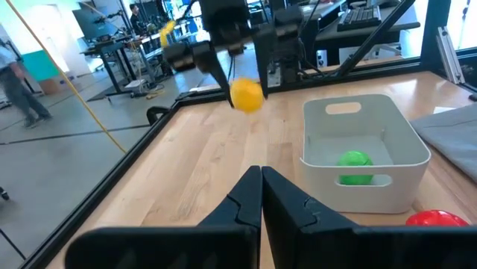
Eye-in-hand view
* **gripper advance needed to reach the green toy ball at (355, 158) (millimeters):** 197
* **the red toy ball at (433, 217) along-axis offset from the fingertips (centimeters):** 9.7
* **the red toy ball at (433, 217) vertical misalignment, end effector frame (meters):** 0.099 down
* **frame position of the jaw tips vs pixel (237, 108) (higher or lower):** lower
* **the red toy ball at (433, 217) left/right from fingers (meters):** 0.179 right
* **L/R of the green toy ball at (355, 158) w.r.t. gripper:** right
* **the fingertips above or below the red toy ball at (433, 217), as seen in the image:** above
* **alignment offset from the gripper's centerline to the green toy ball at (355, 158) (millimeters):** 143 right / 81 down
